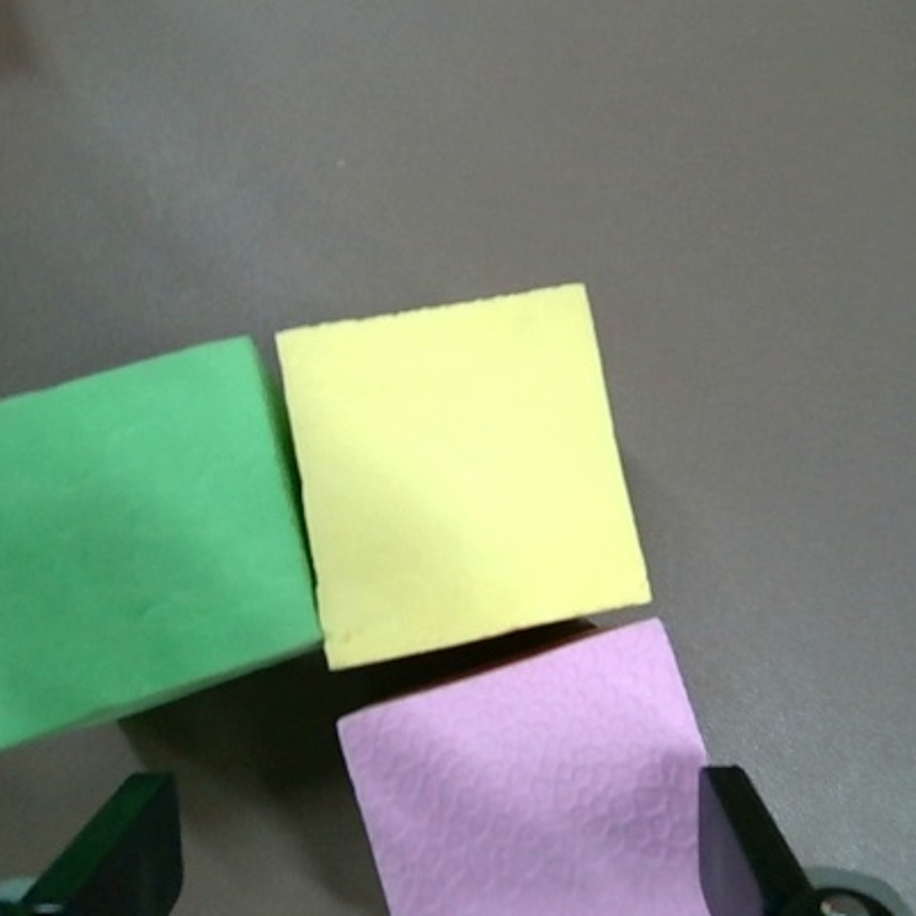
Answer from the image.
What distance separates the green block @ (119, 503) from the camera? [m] The green block @ (119, 503) sits about 0.158 m away.
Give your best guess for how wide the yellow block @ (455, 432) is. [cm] Approximately 5.9 cm.
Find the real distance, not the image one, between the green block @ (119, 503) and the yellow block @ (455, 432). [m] It's about 0.062 m.
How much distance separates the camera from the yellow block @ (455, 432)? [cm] Somewhere near 16.5 cm.
